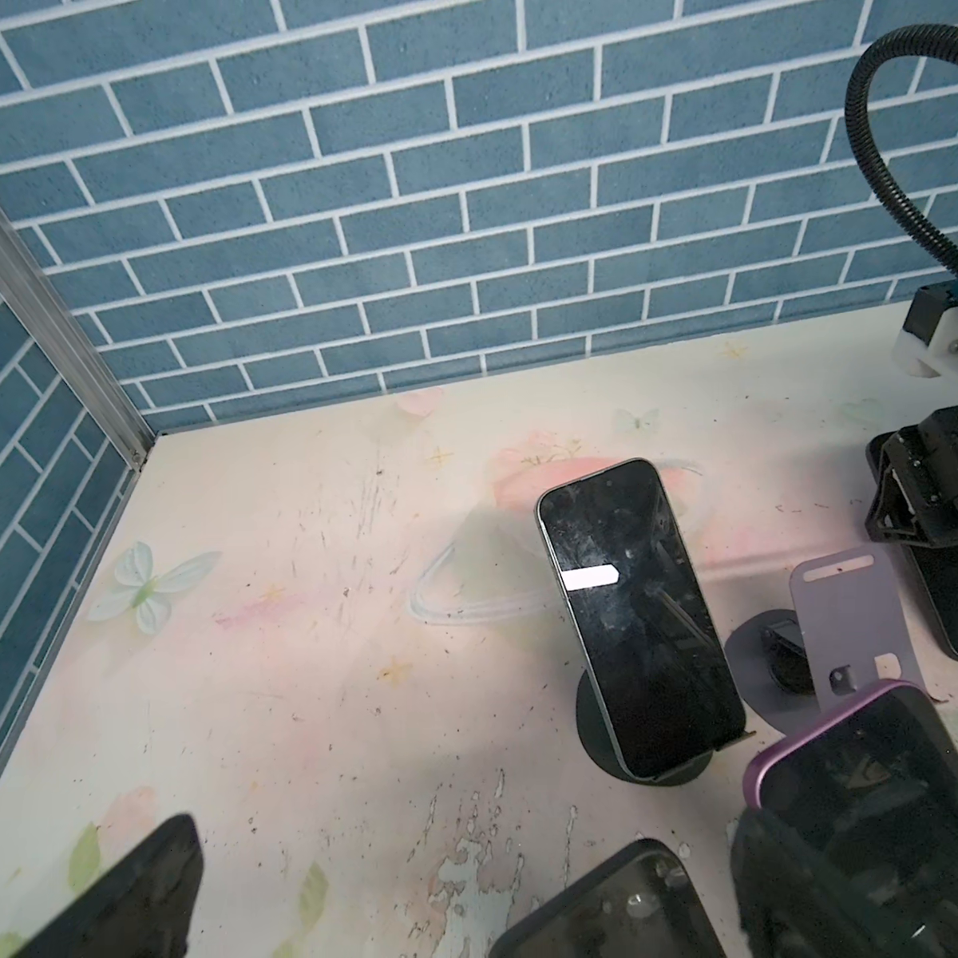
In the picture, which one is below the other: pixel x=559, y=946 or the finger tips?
pixel x=559, y=946
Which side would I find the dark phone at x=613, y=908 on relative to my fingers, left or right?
right
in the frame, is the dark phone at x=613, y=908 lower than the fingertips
yes
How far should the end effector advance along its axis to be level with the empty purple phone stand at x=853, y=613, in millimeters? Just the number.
174
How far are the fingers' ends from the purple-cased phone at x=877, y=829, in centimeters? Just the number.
16.4
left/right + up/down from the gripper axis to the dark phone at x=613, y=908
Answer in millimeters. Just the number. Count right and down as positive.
(50, 90)
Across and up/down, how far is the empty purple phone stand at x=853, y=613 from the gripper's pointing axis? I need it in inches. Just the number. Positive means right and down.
(8.4, 3.2)
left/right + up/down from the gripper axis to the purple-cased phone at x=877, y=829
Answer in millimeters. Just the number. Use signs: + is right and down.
(138, 74)
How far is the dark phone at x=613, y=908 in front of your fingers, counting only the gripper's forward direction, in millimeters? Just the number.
39
